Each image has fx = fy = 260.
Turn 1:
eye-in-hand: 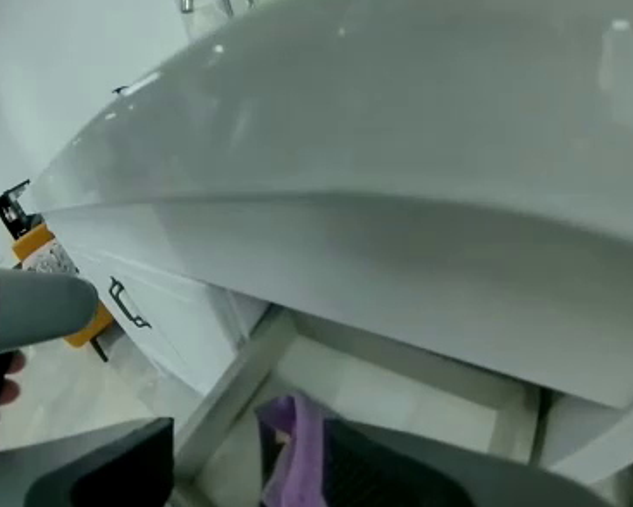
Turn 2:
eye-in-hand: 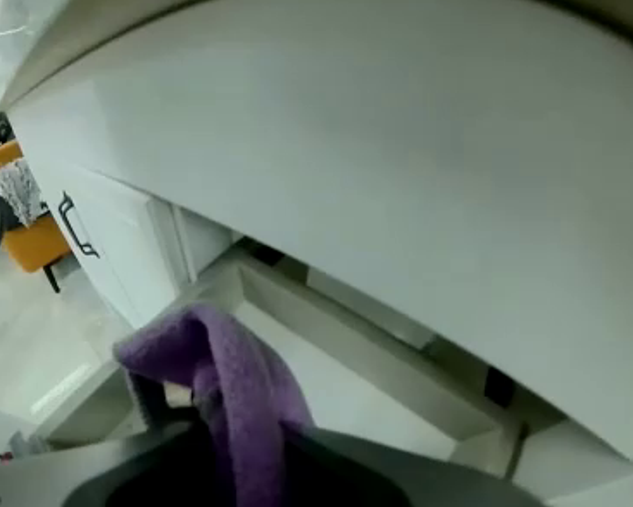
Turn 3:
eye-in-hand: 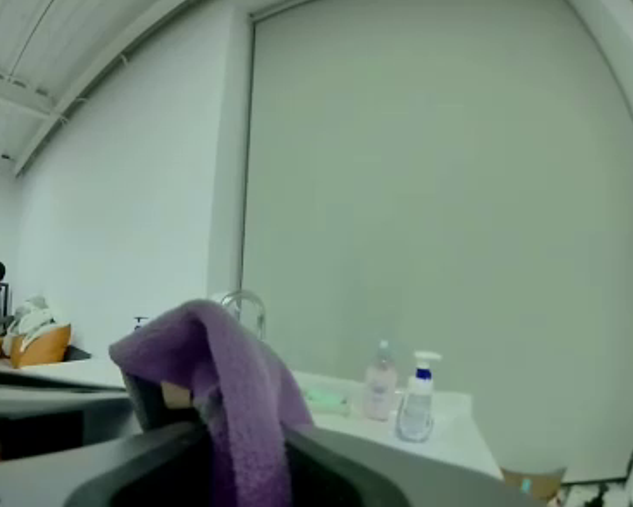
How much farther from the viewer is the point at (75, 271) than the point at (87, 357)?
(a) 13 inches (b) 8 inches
(b)
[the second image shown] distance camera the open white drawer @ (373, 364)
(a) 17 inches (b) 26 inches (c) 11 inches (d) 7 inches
(d)
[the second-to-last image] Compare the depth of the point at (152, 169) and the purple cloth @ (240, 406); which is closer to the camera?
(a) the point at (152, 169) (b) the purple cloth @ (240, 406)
(b)
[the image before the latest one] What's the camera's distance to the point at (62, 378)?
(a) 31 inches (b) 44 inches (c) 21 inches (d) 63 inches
(c)
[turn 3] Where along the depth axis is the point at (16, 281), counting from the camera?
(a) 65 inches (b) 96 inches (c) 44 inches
(a)
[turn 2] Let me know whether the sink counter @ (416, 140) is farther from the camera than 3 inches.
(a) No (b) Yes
(a)
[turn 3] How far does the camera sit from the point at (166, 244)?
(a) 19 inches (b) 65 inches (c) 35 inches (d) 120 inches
(c)
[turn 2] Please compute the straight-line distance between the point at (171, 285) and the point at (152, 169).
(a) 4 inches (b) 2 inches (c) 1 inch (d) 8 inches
(a)
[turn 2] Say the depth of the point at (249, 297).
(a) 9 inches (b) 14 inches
(a)
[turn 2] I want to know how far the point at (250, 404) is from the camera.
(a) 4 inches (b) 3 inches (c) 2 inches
(b)
